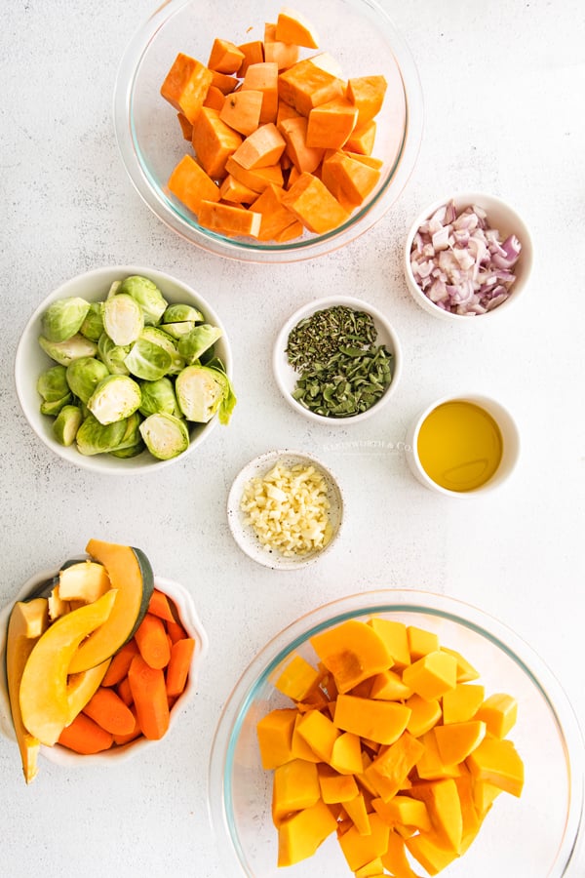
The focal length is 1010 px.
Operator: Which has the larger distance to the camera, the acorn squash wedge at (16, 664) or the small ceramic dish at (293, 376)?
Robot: The small ceramic dish lies farther out.
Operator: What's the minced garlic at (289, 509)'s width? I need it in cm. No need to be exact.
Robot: Roughly 7cm.
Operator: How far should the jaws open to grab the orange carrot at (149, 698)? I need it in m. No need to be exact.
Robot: Roughly 0.02m.
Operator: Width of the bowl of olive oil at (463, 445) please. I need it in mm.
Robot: 84mm, roughly.
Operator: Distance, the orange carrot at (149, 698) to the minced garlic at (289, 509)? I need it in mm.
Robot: roughly 164mm
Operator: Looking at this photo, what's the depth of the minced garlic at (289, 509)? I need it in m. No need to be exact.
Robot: Roughly 0.73m.
